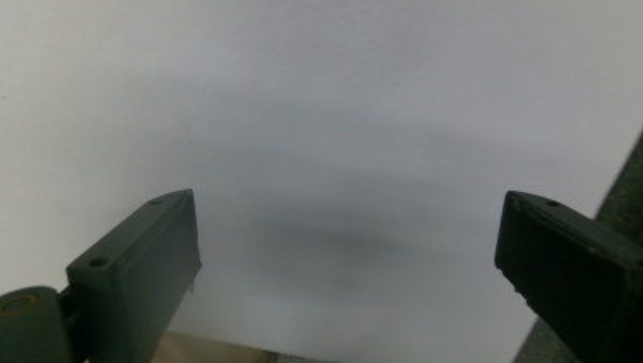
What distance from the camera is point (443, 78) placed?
6.15 inches

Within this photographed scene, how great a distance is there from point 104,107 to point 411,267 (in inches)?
6.44

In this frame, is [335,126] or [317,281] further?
[317,281]

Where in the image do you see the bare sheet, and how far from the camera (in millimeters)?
(296, 112), 155 millimeters

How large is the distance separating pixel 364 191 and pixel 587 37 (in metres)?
0.119

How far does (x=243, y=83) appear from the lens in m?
0.149

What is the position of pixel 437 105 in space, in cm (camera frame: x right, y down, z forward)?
(5.2, -3.4, 16.0)

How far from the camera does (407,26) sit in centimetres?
14.8

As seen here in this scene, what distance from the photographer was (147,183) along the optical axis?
0.158 metres

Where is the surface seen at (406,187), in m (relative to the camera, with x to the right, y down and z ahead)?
(0.041, 0.003, 0.171)

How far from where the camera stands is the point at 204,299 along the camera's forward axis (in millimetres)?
180

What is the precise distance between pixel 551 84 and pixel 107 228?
0.711 ft

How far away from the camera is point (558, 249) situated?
7.6 cm

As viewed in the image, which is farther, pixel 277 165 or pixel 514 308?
pixel 514 308

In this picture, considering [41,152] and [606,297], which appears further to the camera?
[41,152]

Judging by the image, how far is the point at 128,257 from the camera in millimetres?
63

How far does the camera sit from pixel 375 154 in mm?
164

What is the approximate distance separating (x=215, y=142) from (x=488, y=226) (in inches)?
5.58
